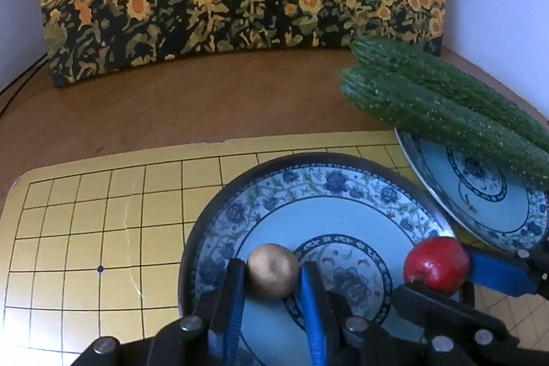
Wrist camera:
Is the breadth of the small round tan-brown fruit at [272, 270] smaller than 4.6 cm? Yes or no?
yes
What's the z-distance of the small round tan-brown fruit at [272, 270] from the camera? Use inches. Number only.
4
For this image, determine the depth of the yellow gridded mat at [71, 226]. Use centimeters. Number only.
14
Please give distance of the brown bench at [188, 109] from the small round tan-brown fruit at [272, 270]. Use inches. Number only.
6
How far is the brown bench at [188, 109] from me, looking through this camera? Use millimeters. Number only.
204
